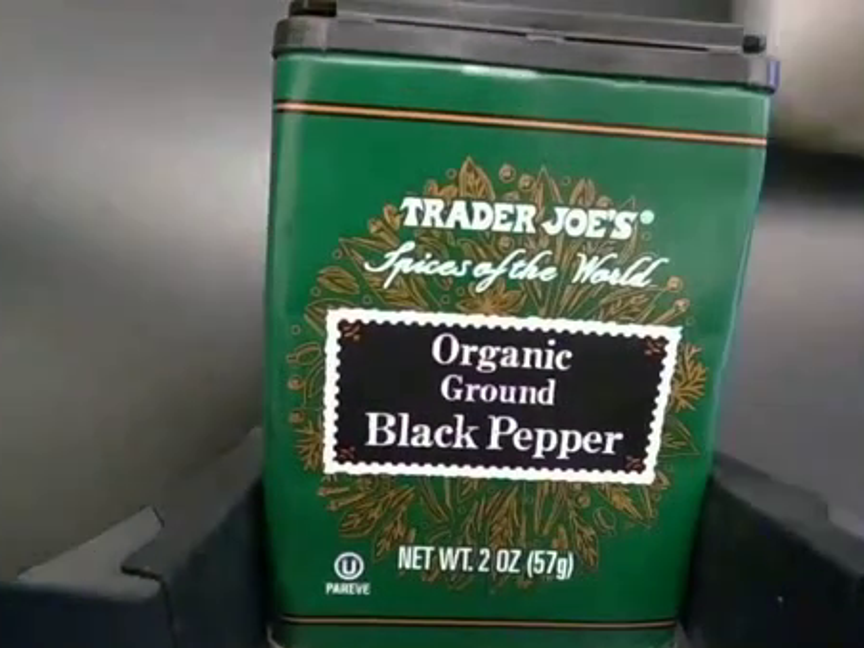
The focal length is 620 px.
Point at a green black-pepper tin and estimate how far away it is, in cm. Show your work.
Position in the image: (515, 345)
Opposite edges: (269, 333), (727, 349)
Apparent span = sqrt((727 - 269)^2 + (349 - 333)^2) = 458 px
Actual span: about 5.6 cm
Depth = focal length * actual span / apparent span = 620 * 5.6 / 458 = 7.6 cm
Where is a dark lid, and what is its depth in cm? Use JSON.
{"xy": [524, 35], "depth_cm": 6.7}
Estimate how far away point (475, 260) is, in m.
0.071
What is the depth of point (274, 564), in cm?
8.0
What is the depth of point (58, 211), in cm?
15.8
